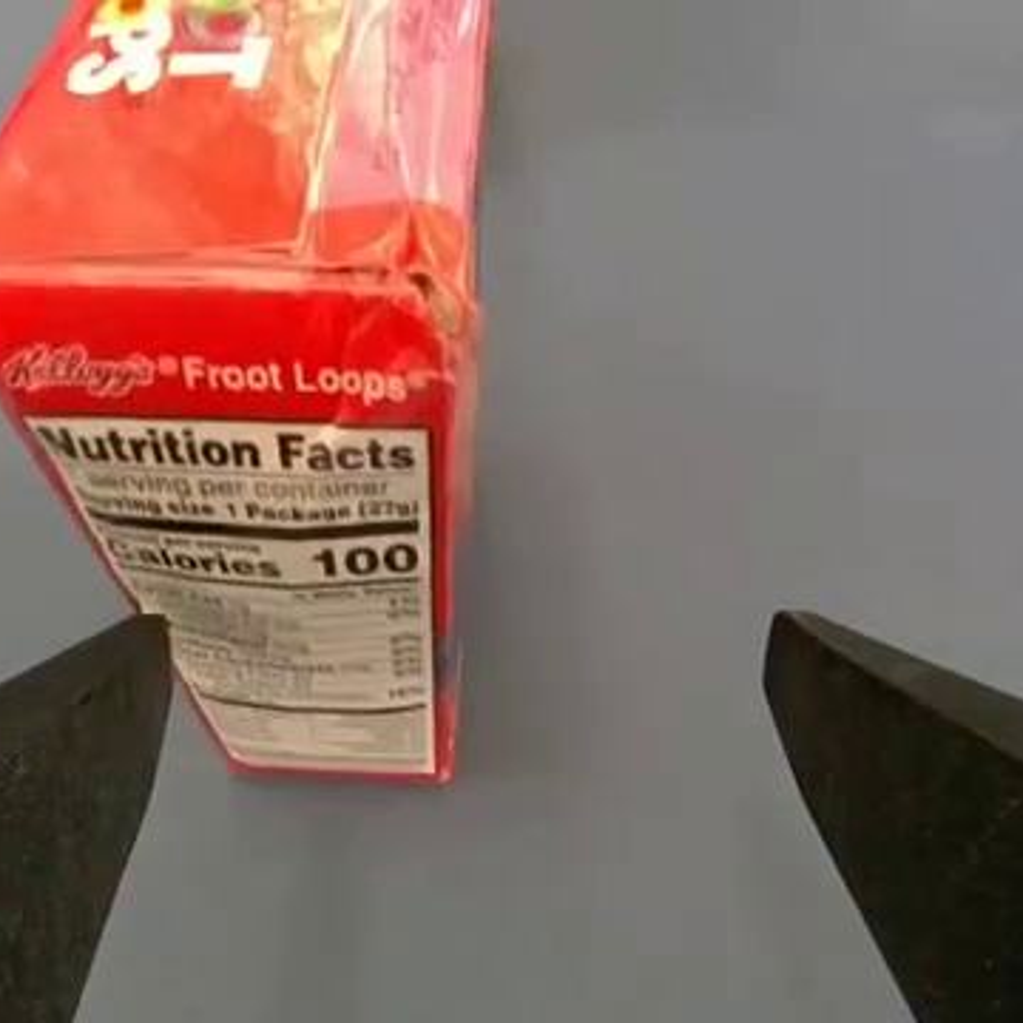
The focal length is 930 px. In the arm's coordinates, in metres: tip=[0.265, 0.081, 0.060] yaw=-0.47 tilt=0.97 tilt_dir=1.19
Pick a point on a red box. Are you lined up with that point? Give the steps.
Red box: at (254, 370)
Where the gripper would land if lowered straight down: (504, 834)
Error right in the picture ≈ -0.017 m
Error up in the picture ≈ 0.007 m
Picture right, in the arm's axes = (cos(yaw), sin(yaw)) = (cos(-0.47), sin(-0.47)) = (0.892, -0.453)
Picture up, in the arm's axes = (-sin(yaw), cos(yaw)) = (0.453, 0.892)
Move = error right × picture right + error up × picture up = -0.017 × (0.892, -0.453) + 0.007 × (0.453, 0.892) = (-0.012, 0.014) m
Goal = tip + move = (0.265, 0.081) + (-0.012, 0.014) = (0.253, 0.095) m
Distance to move = √((-0.012)² + 0.014²) = 0.018 m
Lined up (within 0.02 m)? 0.018 < 0.02, so yes
